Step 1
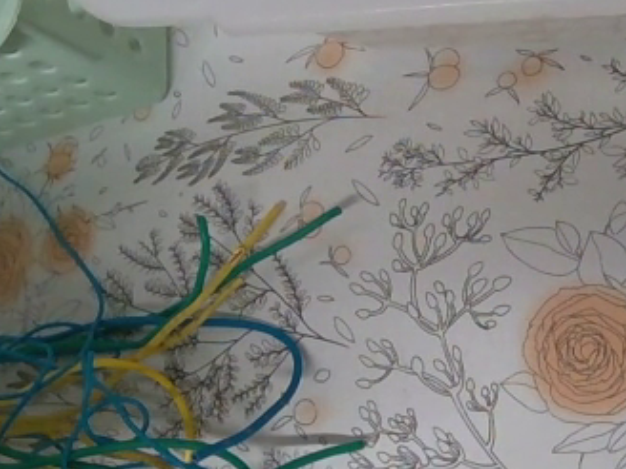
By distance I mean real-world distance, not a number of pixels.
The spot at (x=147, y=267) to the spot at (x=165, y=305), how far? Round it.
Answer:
0.02 m
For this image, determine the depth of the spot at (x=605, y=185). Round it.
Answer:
0.22 m
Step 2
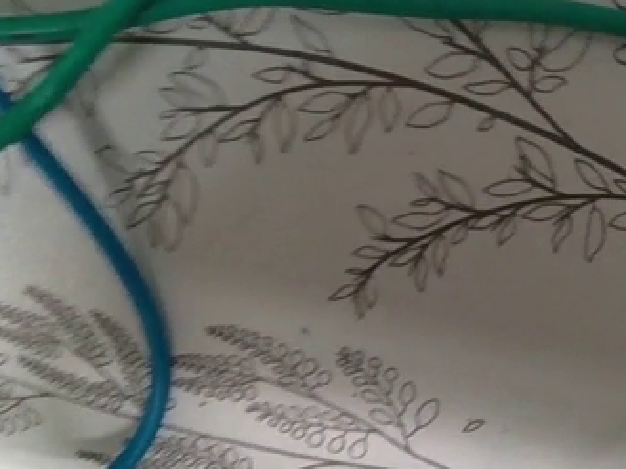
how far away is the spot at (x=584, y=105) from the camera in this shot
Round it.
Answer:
0.09 m
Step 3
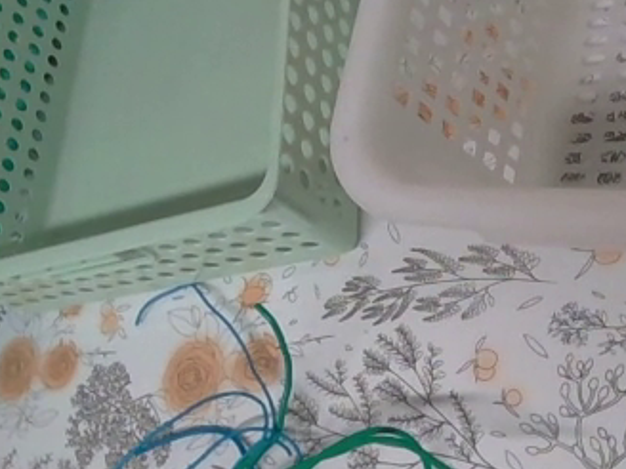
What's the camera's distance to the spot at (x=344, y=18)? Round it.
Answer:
0.38 m
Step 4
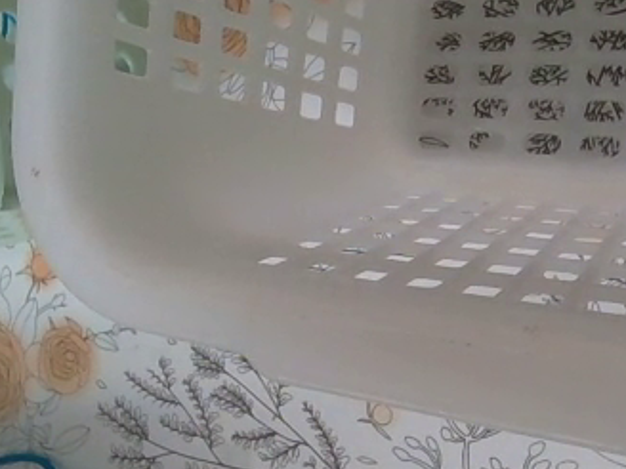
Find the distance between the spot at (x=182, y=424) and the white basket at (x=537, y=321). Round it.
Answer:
0.19 m
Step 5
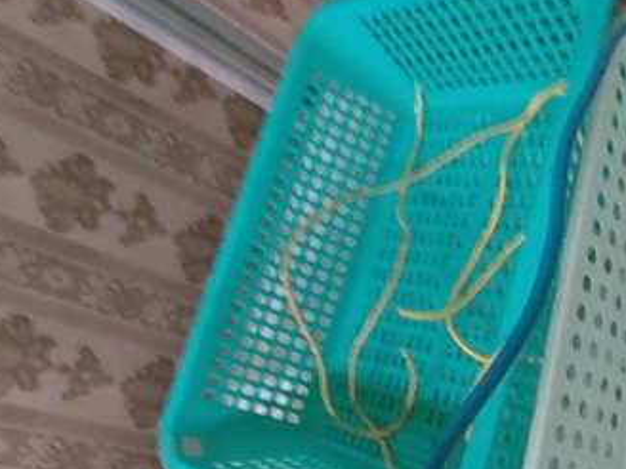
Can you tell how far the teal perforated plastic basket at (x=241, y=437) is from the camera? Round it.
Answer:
0.52 m
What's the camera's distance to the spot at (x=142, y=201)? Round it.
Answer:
0.69 m
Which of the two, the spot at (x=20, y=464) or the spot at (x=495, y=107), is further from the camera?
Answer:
the spot at (x=20, y=464)
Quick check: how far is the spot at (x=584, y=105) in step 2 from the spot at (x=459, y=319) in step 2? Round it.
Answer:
0.03 m
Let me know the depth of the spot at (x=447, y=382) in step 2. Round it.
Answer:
0.10 m
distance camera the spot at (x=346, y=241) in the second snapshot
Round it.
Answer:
0.10 m
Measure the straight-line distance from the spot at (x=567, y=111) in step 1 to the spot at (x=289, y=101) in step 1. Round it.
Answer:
0.10 m
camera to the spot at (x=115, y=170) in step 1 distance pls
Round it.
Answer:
0.32 m
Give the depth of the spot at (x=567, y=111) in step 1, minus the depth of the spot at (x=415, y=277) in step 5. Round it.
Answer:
-0.30 m
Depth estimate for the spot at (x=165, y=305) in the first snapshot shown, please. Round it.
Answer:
0.29 m
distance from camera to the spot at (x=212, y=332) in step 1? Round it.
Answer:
0.28 m
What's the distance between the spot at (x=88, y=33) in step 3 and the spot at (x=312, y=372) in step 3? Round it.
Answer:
0.34 m
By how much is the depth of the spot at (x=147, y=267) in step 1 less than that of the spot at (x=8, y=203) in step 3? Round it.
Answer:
0.18 m
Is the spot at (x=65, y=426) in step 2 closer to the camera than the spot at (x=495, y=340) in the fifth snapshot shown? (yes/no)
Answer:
yes
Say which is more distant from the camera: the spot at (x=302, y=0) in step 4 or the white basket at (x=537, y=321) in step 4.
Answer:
the spot at (x=302, y=0) in step 4
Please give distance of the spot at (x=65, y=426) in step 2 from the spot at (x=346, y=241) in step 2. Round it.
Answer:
0.05 m
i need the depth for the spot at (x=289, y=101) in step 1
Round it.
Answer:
0.28 m
